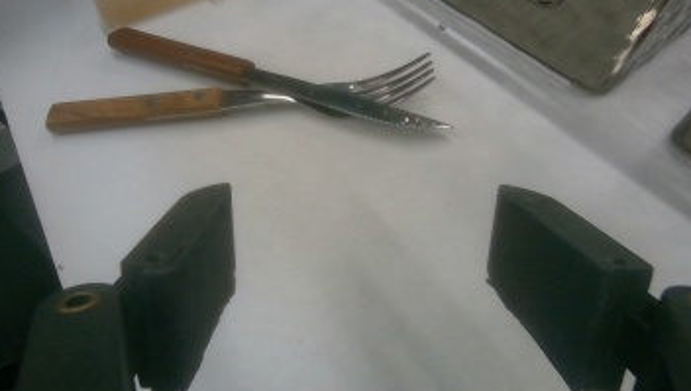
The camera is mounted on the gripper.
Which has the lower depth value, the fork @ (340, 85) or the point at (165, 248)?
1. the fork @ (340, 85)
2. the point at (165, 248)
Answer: 2. the point at (165, 248)
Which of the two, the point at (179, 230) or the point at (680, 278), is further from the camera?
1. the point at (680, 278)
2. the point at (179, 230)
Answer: 1. the point at (680, 278)
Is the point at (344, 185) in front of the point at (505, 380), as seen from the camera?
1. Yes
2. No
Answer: 2. No
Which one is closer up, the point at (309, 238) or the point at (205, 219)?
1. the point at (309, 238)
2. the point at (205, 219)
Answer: 2. the point at (205, 219)
